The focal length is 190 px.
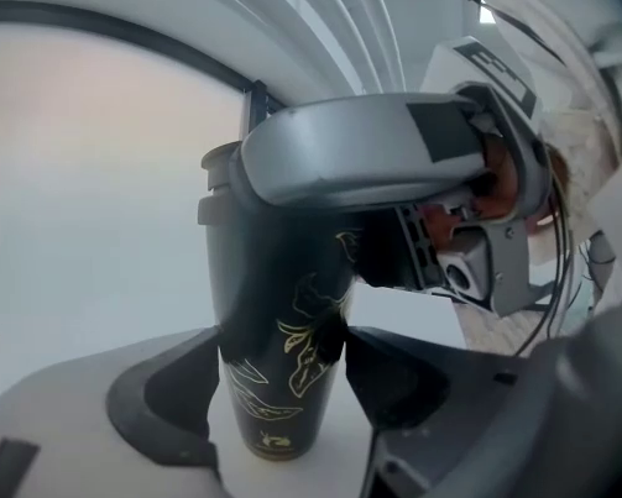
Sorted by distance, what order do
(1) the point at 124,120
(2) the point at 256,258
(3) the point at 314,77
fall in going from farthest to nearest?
1. (3) the point at 314,77
2. (1) the point at 124,120
3. (2) the point at 256,258

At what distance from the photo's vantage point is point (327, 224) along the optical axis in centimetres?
7.6

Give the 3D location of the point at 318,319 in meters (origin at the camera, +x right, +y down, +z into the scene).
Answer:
(0.004, 0.033, 0.086)

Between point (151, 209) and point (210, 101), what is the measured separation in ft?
2.12

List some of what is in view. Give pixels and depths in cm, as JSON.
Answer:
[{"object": "travel cup", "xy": [272, 363], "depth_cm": 8.6}]

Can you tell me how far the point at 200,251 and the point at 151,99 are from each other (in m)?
0.74

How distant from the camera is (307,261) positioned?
76 mm

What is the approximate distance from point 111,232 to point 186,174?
0.40 m

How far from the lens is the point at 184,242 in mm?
722

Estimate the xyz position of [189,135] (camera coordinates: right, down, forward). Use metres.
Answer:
(-0.550, -0.532, 0.661)

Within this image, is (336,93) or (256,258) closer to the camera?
(256,258)

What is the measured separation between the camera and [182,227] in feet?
2.31

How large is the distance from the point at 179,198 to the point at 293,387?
0.86 metres

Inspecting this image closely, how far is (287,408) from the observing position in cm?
9.4

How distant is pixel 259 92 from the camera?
0.88m

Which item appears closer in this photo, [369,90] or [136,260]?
[136,260]

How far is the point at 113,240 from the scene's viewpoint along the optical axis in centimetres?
45.3

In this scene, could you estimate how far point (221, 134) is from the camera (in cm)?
80.9
